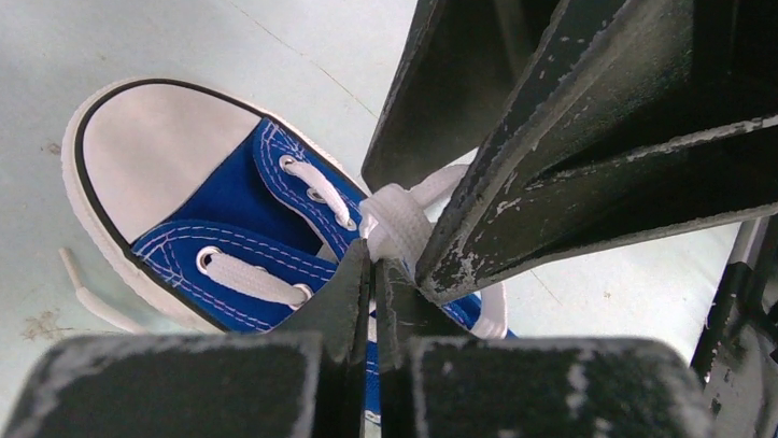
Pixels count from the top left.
Input: In this wrist-cam shot, is the shoe on the left or the right side of the fingers?
a: left
b: right
Output: a
Input: How far back from the lens is the shoe?
a: 16.4cm
b: 59.8cm
c: 31.4cm
d: 114.1cm
Output: a
